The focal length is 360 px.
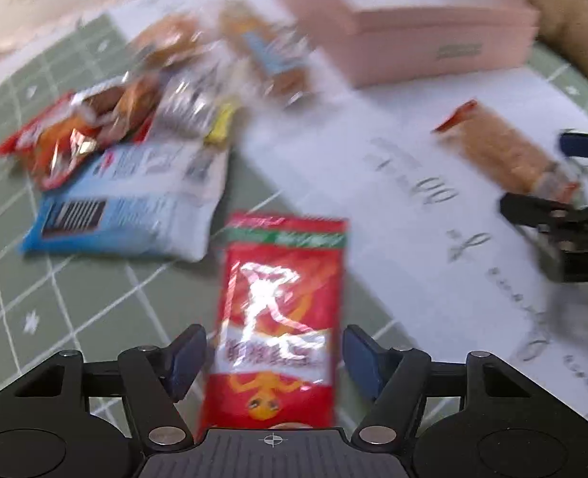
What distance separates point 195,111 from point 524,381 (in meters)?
0.23

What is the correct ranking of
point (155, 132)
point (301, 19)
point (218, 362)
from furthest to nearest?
point (301, 19) → point (155, 132) → point (218, 362)

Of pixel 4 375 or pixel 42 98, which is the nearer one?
pixel 4 375

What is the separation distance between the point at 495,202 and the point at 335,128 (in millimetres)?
118

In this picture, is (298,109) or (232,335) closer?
(232,335)

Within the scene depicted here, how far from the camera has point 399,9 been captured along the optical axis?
19.9cm

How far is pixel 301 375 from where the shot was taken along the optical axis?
0.492 feet

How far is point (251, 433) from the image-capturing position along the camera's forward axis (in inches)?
2.41

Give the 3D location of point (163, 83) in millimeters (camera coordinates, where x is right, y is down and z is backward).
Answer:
(-98, -120, -242)

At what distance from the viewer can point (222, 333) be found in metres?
0.16

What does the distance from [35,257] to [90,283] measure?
0.06 m

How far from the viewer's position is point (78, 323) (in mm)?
177

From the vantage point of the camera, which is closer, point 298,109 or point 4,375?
point 4,375

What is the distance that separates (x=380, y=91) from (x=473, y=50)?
98mm

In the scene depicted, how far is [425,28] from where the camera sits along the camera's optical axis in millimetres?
217

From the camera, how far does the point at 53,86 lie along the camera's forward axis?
301 millimetres

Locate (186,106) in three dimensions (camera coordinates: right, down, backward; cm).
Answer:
(-7.1, -9.0, -22.2)

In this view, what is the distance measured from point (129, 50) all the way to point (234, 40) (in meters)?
0.15

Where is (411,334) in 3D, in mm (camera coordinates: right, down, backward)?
(59, 47, -168)

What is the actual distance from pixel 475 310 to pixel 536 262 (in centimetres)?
5.7

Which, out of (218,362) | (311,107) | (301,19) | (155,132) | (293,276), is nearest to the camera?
(218,362)

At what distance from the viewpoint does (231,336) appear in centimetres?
15.9

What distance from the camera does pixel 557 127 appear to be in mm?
236
